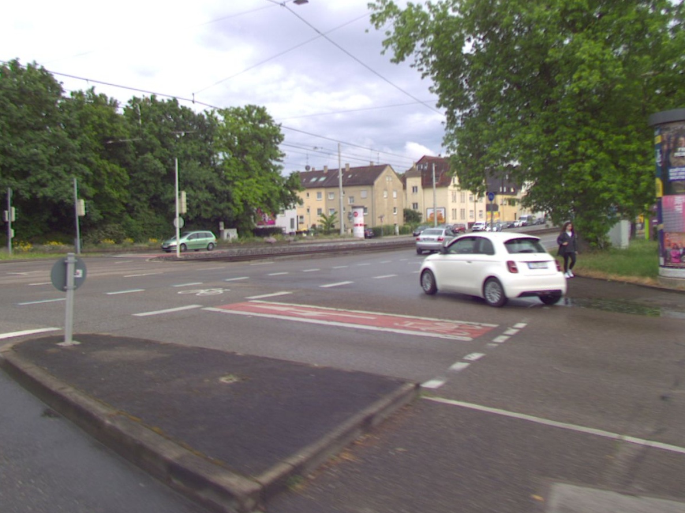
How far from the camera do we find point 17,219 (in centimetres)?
3793

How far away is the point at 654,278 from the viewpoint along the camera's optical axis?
49.2 ft

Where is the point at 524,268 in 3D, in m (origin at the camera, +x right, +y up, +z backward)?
(3.51, -0.21, -11.25)

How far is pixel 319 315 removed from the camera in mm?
10500

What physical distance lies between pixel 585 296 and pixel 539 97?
34.2 feet

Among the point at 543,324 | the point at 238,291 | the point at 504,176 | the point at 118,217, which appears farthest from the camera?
the point at 118,217

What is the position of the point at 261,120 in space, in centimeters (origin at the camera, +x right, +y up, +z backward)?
(-807, 1317, -5634)

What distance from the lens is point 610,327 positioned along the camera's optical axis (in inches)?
376

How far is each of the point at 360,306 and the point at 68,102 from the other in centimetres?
3982

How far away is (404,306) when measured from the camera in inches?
468

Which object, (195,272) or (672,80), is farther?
(195,272)

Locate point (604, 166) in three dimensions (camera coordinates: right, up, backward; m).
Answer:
(8.13, 2.75, -18.09)

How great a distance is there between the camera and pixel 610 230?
1852 cm

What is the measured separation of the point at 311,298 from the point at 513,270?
4398 mm

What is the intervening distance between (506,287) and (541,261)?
86cm

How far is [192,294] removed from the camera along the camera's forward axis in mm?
13466

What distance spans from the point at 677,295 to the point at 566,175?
250 inches

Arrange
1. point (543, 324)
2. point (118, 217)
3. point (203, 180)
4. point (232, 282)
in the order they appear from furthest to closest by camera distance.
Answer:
point (203, 180)
point (118, 217)
point (232, 282)
point (543, 324)

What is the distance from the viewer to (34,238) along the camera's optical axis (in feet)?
132

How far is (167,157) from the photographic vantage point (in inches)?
1960

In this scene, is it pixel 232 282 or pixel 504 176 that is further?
pixel 504 176

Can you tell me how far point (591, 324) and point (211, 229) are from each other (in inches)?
1907

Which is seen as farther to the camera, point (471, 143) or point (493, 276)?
point (471, 143)
